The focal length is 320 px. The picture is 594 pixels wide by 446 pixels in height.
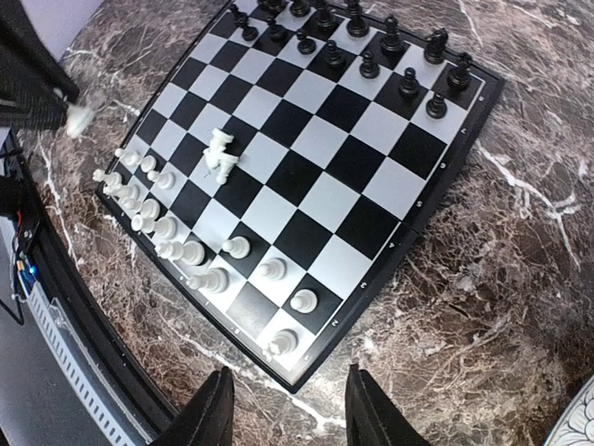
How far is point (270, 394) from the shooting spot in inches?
8.88

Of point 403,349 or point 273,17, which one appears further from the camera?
point 273,17

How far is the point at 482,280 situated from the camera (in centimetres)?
19.1

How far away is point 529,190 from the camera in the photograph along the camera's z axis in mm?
186

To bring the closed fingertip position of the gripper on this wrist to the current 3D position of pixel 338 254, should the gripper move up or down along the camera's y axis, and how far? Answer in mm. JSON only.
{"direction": "up", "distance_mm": 32}

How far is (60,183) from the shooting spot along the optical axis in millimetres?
350

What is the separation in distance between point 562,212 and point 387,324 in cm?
15.9

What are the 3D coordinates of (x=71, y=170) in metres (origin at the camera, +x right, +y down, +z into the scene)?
(-0.283, -0.069, 0.345)

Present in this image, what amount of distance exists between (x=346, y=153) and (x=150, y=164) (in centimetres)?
17.3

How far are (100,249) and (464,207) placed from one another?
1.135 ft

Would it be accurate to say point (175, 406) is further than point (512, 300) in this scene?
Yes

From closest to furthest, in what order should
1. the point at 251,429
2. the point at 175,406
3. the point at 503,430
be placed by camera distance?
the point at 503,430 → the point at 251,429 → the point at 175,406

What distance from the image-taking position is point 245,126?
0.25m

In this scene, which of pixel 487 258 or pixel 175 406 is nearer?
pixel 487 258

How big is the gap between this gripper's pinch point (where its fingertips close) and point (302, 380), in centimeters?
12.5

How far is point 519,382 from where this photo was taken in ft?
0.55

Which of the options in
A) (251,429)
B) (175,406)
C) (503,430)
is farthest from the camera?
(175,406)

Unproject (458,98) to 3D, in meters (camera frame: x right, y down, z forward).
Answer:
(0.123, -0.090, 0.196)

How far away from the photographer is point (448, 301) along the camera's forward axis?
196 millimetres

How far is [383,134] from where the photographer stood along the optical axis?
0.21 m

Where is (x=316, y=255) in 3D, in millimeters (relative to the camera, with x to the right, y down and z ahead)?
(19, 22, 214)

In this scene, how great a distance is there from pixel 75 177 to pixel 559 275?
1.654ft

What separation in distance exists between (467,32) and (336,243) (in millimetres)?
219

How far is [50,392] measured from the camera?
1.014ft

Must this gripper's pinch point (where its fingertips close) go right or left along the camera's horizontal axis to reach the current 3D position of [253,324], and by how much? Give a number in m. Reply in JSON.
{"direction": "left", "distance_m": 0.025}

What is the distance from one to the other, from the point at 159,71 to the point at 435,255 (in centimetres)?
33.7

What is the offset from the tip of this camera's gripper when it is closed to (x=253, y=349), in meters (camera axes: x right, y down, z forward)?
(-0.025, 0.039, 0.124)
